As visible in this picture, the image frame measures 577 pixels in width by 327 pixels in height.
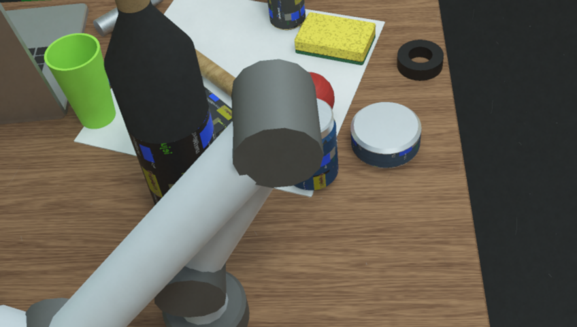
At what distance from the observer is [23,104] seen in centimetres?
95.6

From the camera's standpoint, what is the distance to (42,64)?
1.05 metres

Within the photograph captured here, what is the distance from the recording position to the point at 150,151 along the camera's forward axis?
74.5 cm

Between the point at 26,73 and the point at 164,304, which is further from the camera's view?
the point at 26,73

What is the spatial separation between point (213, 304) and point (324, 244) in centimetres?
18.2

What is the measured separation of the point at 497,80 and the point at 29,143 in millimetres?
1372

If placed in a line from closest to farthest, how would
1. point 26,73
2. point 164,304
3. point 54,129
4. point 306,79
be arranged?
point 306,79
point 164,304
point 26,73
point 54,129

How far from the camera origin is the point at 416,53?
100.3 cm

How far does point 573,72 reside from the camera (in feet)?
6.47

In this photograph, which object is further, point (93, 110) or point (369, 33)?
point (369, 33)

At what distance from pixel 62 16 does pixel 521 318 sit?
107.3cm

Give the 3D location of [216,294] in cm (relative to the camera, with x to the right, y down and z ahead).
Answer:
(-6.6, 12.0, 67.1)

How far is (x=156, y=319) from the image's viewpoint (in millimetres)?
781

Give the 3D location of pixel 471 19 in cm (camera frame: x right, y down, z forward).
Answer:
(53.7, -42.1, 214.9)

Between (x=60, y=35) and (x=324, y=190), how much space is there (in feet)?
1.60

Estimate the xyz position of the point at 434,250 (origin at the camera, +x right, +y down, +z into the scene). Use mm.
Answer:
(160, 95, 807)

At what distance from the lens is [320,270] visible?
80.3 cm

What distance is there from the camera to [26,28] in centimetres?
110.7

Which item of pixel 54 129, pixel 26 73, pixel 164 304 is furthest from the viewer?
pixel 54 129

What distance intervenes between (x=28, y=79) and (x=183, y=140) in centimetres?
29.0

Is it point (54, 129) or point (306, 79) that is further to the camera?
point (54, 129)

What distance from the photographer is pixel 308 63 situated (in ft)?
3.34

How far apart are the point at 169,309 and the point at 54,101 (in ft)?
1.30
